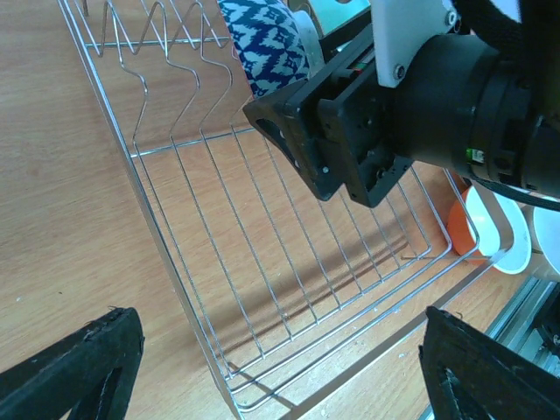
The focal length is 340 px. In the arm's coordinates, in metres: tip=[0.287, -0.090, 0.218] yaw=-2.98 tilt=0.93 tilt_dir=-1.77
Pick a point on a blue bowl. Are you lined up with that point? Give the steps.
Blue bowl: pixel (262, 44)
Spot straight below the gripper: (167, 340)
Error right in the image ≈ 0.010 m
Error up in the image ≈ 0.162 m
Image right, in the arm's axes = (cos(yaw), sin(yaw)) = (cos(-2.98), sin(-2.98)) = (-0.987, -0.161)
Image up, in the arm's axes = (-sin(yaw), cos(yaw)) = (0.161, -0.987)
Move = error right * image right + error up * image up = 0.010 * (-0.987, -0.161) + 0.162 * (0.161, -0.987) = (0.016, -0.162) m
Goal = tip + move = (0.287, -0.090) + (0.016, -0.162) = (0.303, -0.252) m
Length of the move = sqrt(0.016^2 + (-0.162)^2) = 0.163 m
Lined up (within 0.02 m)? 0.163 >= 0.02, so no
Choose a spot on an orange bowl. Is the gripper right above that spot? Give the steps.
Orange bowl: pixel (457, 229)
Spot straight below the gripper: (167, 340)
Error right in the image ≈ 0.330 m
Error up in the image ≈ 0.136 m
Image right, in the arm's axes = (cos(yaw), sin(yaw)) = (cos(-2.98), sin(-2.98)) = (-0.987, -0.161)
Image up, in the arm's axes = (-sin(yaw), cos(yaw)) = (0.161, -0.987)
Move = error right * image right + error up * image up = 0.330 * (-0.987, -0.161) + 0.136 * (0.161, -0.987) = (-0.304, -0.187) m
Goal = tip + move = (0.287, -0.090) + (-0.304, -0.187) = (-0.017, -0.277) m
Length of the move = sqrt((-0.304)^2 + (-0.187)^2) = 0.357 m
Lined up (within 0.02 m)? 0.357 >= 0.02, so no
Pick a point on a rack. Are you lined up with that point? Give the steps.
Rack: pixel (219, 289)
Spot straight below the gripper: (167, 340)
Error right in the image ≈ 0.039 m
Error up in the image ≈ 0.043 m
Image right, in the arm's axes = (cos(yaw), sin(yaw)) = (cos(-2.98), sin(-2.98)) = (-0.987, -0.161)
Image up, in the arm's axes = (-sin(yaw), cos(yaw)) = (0.161, -0.987)
Move = error right * image right + error up * image up = 0.039 * (-0.987, -0.161) + 0.043 * (0.161, -0.987) = (-0.032, -0.049) m
Goal = tip + move = (0.287, -0.090) + (-0.032, -0.049) = (0.255, -0.139) m
Length of the move = sqrt((-0.032)^2 + (-0.049)^2) = 0.059 m
Lined up (within 0.02 m)? 0.059 >= 0.02, so no
